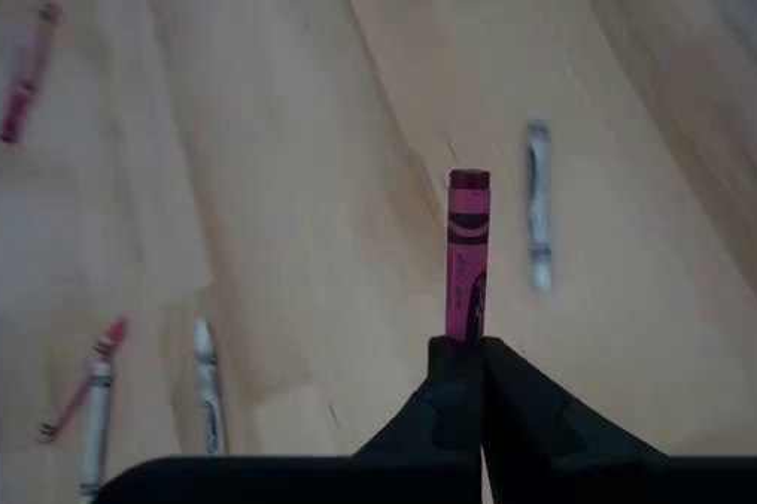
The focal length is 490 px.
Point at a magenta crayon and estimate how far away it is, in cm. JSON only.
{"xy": [470, 196], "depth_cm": 9.6}
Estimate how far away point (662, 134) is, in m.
0.221
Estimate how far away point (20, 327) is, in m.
0.329
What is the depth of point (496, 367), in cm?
8.7
